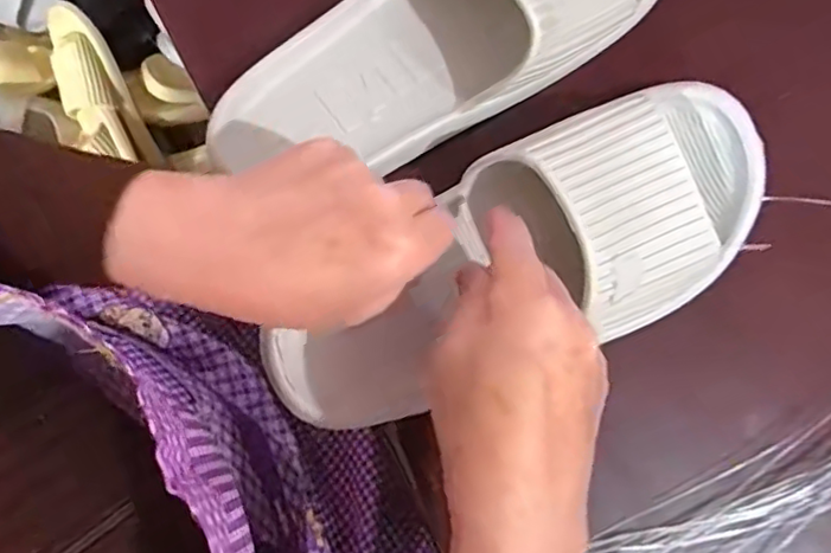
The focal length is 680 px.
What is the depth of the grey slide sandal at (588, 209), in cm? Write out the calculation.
Endpoints: (268, 372), (765, 152)
Real size: about 27.7 cm
Apparent size = sqrt((765 - 268)^2 + (372 - 152)^2) = 544 px
Depth = focal length * real size / apparent size = 680 * 27.7 / 544 = 34.6 cm
